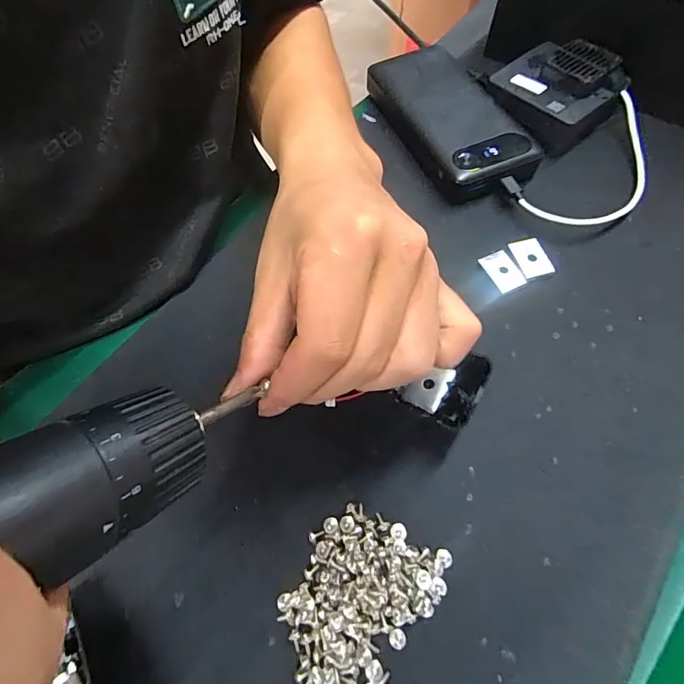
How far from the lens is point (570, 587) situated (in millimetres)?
235

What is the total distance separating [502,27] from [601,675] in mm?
434

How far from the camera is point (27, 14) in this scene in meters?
0.14

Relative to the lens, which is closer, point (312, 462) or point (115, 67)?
point (115, 67)

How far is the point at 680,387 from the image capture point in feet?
0.90

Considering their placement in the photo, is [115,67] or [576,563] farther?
[576,563]

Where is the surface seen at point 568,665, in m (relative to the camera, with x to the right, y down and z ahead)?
(0.095, 0.136, 0.224)

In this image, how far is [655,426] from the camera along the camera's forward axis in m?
0.26

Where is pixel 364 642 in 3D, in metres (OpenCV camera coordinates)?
(0.007, 0.132, 0.220)

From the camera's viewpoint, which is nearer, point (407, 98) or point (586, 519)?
point (586, 519)

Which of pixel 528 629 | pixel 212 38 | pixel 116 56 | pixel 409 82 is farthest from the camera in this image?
pixel 409 82

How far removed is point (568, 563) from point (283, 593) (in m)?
0.14

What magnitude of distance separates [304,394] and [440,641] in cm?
13.9

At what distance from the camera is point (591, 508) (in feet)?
0.81

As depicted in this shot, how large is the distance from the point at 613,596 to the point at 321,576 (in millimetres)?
134

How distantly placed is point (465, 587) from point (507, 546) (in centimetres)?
2.9

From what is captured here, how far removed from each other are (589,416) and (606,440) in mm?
14

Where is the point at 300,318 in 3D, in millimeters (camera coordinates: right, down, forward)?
(-16, -10, 154)

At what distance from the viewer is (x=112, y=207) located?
221 millimetres

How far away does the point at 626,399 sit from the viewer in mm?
269

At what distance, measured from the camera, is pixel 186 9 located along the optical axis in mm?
176

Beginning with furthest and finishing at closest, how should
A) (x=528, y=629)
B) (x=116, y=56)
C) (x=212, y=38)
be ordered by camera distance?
(x=528, y=629), (x=212, y=38), (x=116, y=56)

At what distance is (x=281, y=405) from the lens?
0.560 ft
